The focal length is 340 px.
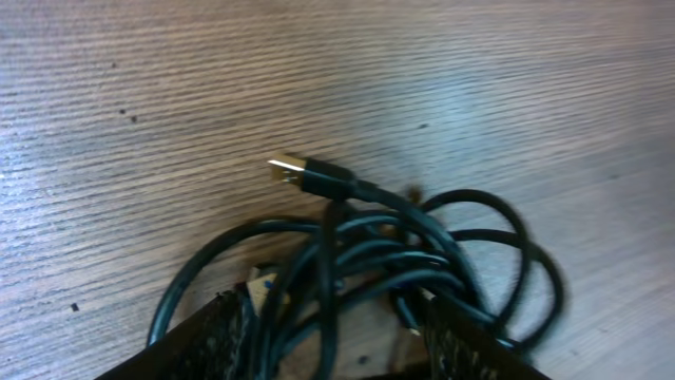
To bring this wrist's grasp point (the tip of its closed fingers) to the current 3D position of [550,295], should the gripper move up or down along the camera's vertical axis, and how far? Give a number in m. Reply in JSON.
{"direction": "down", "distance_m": 0.031}

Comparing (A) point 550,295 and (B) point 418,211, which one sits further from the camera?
(A) point 550,295

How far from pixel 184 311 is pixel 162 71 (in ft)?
0.289

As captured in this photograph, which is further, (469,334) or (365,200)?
(365,200)

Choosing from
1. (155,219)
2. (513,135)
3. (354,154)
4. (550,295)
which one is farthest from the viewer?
(550,295)

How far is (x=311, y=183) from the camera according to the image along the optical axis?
0.133 m

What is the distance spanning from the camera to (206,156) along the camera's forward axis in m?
0.124

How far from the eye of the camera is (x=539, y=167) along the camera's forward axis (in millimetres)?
191

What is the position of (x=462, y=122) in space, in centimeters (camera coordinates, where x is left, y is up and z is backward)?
(-6.0, 3.3, -16.5)

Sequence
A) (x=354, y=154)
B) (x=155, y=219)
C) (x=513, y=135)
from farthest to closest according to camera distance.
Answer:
(x=513, y=135), (x=354, y=154), (x=155, y=219)

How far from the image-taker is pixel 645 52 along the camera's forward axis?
0.209 m

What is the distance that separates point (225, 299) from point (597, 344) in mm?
279

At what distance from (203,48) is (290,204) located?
6.5 cm

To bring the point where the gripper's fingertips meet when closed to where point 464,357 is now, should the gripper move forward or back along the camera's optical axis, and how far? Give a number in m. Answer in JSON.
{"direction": "back", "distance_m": 0.025}

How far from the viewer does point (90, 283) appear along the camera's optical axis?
11.7 cm

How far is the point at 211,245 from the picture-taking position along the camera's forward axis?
0.414ft

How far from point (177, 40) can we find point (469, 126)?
0.431ft

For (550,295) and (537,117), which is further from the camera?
(550,295)

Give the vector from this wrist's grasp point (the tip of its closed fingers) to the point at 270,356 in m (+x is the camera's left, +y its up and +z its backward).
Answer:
(0.021, -0.020, -0.016)

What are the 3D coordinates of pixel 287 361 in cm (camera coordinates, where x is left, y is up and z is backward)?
(2.2, -7.5, -15.0)

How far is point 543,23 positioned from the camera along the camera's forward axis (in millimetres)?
175

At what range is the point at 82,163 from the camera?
0.362ft

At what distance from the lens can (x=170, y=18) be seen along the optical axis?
113mm

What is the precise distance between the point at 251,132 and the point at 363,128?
0.047 m

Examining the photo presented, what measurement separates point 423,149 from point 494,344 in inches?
4.15

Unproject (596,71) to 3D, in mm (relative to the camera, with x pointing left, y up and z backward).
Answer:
(-149, 69, -195)

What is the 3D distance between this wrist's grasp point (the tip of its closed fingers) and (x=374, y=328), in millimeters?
80
